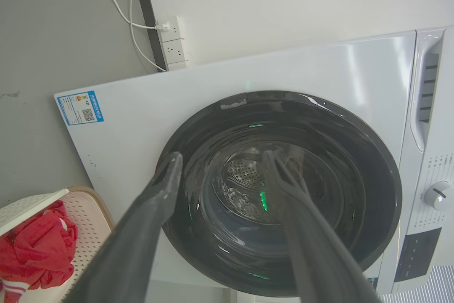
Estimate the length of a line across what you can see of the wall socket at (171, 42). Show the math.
True span ≈ 13.2 cm
Opposite edges: (161, 45), (186, 40)
Span in pixels = √((186 − 161)² + (45 − 40)²) = 25 px
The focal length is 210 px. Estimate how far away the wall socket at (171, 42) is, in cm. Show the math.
Depth = focal length × true span ÷ span in pixels = 210 × 13.2 ÷ 25 = 110.9 cm
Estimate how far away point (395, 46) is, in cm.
31.0
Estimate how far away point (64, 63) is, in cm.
54.0
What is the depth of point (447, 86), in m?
0.325
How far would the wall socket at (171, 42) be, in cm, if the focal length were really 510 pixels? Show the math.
Depth = focal length × true span ÷ span in pixels = 510 × 13.2 ÷ 25 = 269.3 cm
